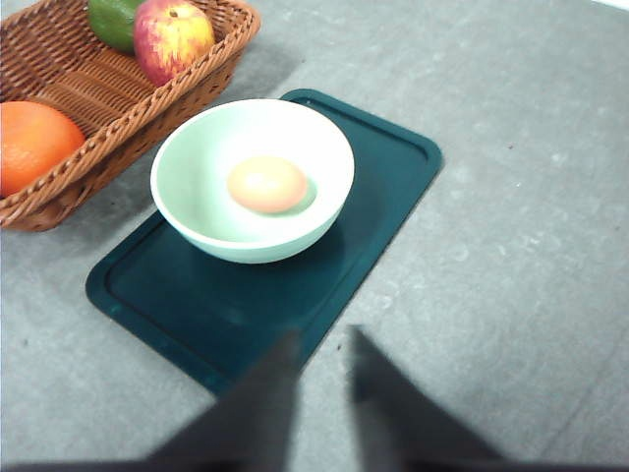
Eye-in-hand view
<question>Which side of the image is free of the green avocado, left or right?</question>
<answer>right</answer>
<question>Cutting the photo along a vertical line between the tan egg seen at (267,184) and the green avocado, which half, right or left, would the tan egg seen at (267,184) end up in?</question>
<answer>right</answer>
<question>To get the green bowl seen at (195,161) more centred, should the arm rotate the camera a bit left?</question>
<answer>yes</answer>
